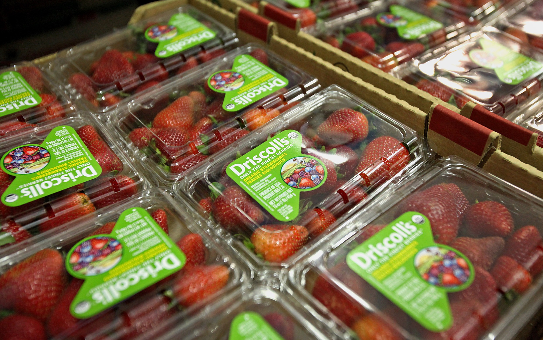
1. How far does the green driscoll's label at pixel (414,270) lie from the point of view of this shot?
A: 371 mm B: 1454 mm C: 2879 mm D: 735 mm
A
